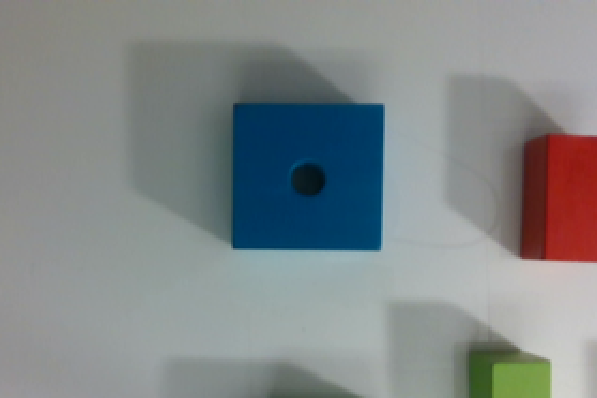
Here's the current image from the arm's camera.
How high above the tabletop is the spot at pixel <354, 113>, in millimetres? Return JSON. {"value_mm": 30}
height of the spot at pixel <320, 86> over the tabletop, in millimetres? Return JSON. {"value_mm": 0}
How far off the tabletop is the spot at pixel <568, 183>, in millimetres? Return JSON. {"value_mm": 29}
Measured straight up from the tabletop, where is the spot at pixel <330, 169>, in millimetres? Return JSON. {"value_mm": 29}
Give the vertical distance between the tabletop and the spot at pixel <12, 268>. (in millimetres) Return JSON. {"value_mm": 0}
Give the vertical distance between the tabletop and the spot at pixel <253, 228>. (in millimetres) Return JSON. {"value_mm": 28}
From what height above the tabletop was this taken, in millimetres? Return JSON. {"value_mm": 336}
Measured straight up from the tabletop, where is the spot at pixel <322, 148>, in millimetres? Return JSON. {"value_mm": 29}
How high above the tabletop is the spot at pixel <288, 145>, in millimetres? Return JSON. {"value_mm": 29}
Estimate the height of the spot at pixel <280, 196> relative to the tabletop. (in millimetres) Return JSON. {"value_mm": 29}
